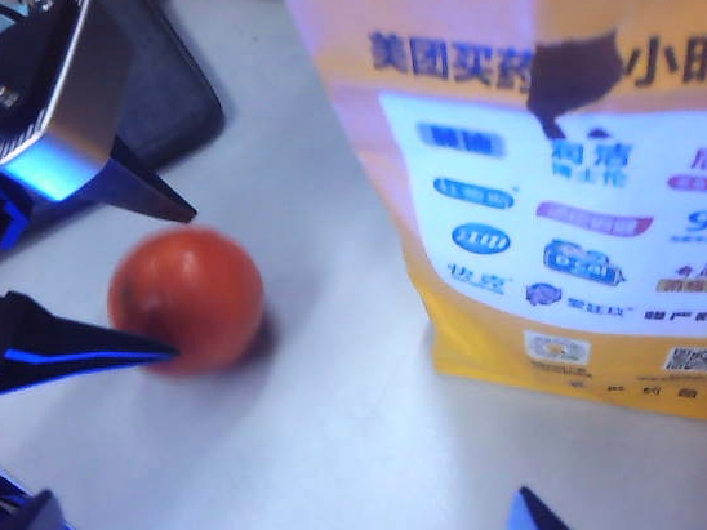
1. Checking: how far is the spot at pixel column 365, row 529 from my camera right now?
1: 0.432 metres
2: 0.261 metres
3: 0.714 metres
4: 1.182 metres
2
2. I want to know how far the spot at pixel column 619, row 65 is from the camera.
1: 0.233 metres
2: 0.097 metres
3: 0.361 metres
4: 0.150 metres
2
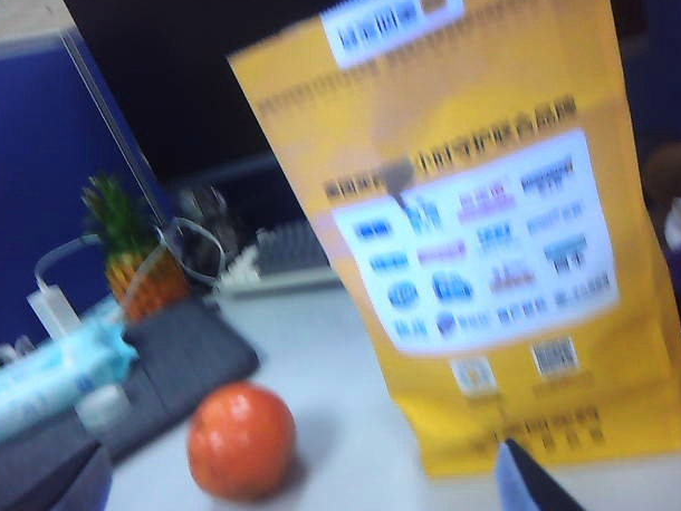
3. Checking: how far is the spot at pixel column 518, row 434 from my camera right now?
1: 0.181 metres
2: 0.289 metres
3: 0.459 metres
2
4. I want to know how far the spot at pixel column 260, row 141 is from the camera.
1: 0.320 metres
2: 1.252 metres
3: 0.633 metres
3
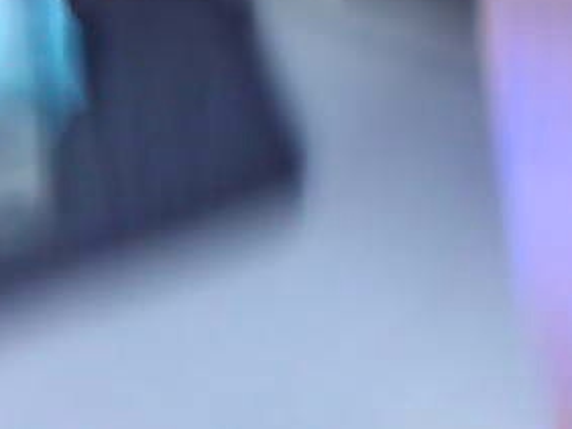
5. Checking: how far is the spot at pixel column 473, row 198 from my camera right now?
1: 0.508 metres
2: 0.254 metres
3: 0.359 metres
1
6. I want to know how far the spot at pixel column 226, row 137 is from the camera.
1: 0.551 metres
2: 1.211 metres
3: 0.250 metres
1
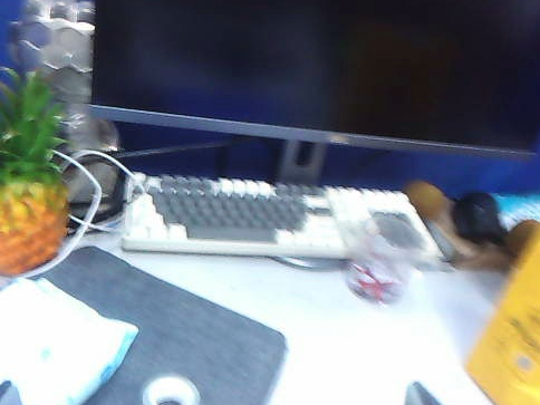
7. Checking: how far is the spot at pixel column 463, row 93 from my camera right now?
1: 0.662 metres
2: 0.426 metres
1
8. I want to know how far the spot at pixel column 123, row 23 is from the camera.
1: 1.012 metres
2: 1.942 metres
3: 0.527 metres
3
